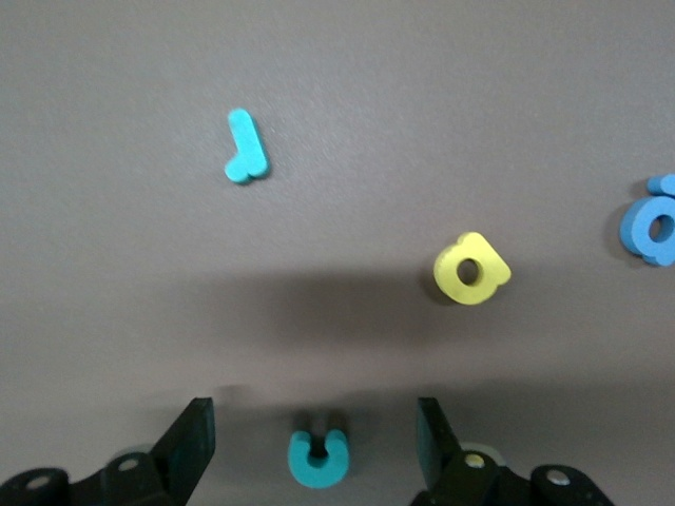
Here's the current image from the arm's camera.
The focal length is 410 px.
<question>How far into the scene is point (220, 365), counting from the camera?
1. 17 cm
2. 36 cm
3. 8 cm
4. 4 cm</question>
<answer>1</answer>
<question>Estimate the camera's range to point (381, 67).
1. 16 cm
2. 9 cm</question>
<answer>1</answer>
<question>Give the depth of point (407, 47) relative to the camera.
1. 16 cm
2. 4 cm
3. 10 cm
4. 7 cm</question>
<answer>1</answer>
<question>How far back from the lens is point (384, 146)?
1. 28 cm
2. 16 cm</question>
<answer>2</answer>
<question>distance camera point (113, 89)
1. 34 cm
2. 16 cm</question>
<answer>2</answer>
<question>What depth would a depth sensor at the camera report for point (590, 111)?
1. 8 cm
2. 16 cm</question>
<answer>2</answer>
